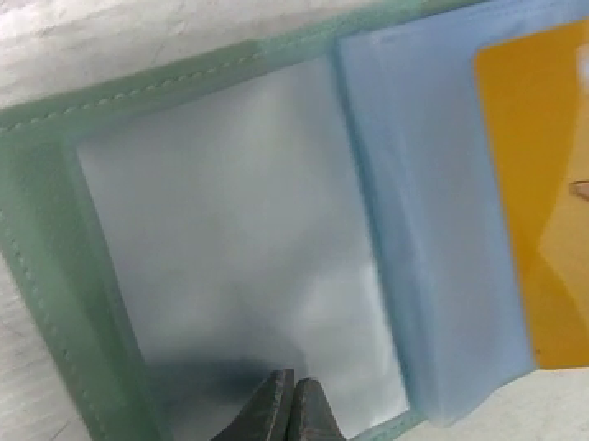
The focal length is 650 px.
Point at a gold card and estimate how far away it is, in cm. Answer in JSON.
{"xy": [584, 99], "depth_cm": 14.1}
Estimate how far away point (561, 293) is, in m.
0.162
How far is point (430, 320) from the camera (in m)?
0.159
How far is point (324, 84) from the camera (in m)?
0.142
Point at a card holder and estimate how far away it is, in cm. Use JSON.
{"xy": [46, 165], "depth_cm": 13.0}
